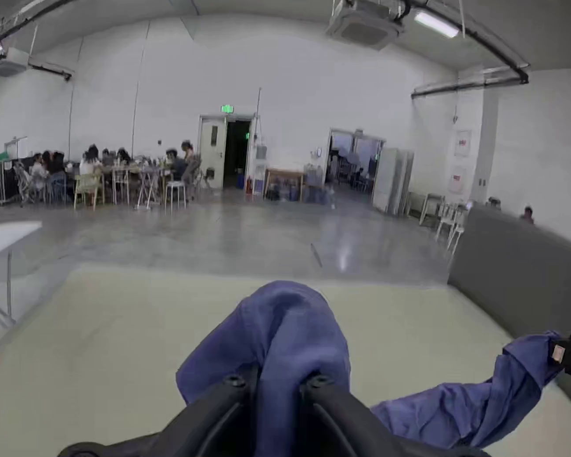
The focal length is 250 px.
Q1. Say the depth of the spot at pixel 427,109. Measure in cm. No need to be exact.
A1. 678 cm from the camera.

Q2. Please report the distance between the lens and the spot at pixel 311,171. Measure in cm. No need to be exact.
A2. Around 654 cm.

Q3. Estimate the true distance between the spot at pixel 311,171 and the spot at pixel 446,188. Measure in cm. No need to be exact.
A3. My estimate is 479 cm.

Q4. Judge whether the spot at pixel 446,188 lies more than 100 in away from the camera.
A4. yes

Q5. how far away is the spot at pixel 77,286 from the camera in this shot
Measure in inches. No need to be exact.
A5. About 30 in.

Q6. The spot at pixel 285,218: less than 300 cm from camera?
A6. no

